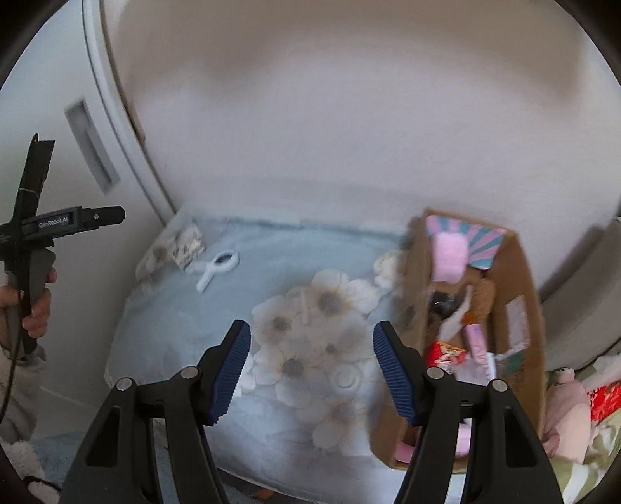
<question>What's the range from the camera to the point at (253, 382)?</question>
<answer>267 millimeters</answer>
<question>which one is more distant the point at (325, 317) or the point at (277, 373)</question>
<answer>the point at (325, 317)</answer>
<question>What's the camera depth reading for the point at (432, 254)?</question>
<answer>293 millimeters</answer>
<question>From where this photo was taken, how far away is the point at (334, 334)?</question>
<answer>304 millimeters</answer>
